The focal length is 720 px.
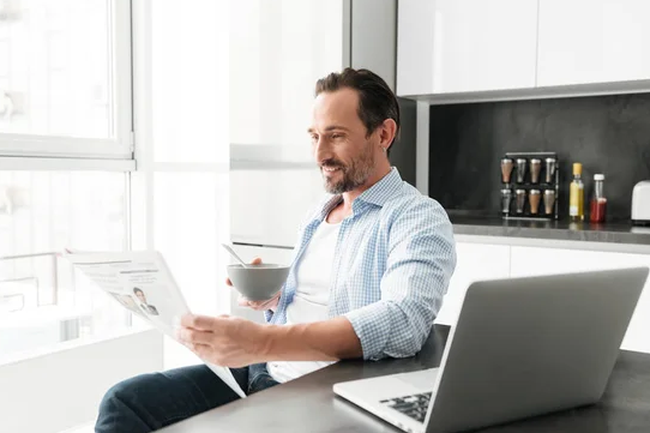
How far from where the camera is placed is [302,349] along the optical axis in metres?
1.16

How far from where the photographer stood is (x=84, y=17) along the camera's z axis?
10.7 feet

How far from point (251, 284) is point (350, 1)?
207 cm

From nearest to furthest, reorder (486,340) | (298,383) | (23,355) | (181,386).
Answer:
(486,340) < (298,383) < (181,386) < (23,355)

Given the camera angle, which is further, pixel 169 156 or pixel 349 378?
pixel 169 156

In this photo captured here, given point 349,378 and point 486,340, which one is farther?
point 349,378

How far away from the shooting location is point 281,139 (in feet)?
10.4

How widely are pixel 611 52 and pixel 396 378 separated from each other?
216cm

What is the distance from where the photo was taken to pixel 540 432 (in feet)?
2.80

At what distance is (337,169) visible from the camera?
1688 mm

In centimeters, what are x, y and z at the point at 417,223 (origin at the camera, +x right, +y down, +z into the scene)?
(18, 1, 140)

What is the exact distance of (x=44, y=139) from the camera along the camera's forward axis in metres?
3.01

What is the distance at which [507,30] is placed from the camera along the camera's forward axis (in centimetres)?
295

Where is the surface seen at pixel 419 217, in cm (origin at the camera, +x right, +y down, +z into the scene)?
(19, 0, 143)

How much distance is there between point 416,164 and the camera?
11.7 ft

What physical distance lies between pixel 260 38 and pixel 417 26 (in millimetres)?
706

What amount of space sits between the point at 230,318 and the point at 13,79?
88.3 inches

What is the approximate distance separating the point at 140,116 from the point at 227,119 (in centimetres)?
41

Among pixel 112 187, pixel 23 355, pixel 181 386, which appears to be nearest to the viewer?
pixel 181 386

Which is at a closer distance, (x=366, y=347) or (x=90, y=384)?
(x=366, y=347)

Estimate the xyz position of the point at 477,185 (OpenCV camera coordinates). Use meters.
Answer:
(0.75, -0.15, 3.48)

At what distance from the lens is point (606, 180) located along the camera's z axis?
3.13 m

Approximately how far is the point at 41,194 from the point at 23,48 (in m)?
0.61
